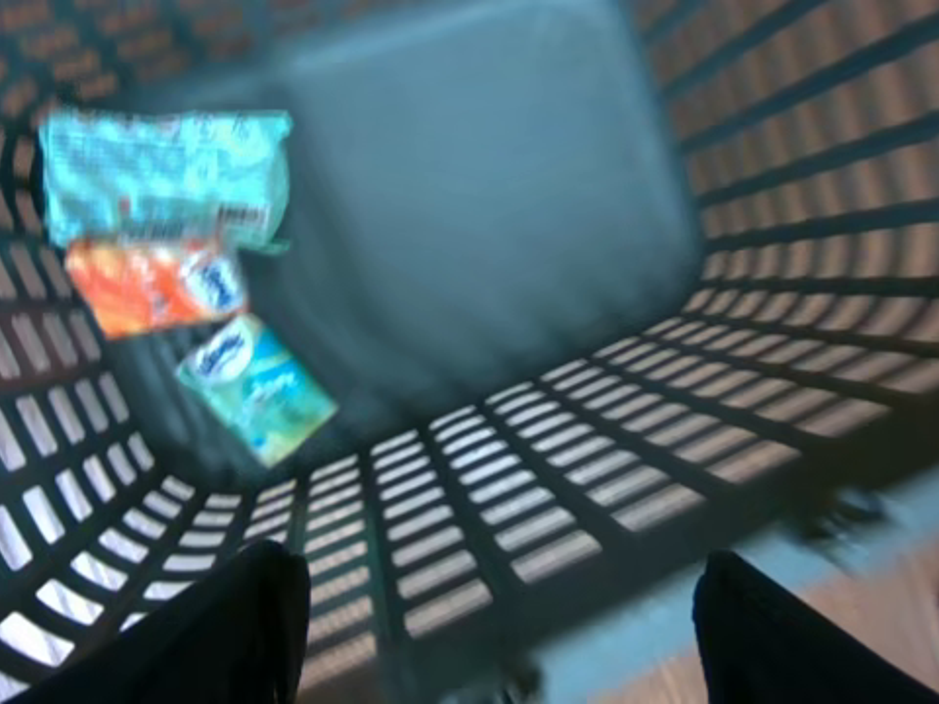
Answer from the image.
Query: If a marble started at the orange plastic snack packet at (151,284) and rolled straight toward the left edge of the photo, would it cross the photo's centre line?
Result: no
Query: Is the strip of image to the left of the orange plastic snack packet at (151,284) wider than the strip to its right?
Result: no
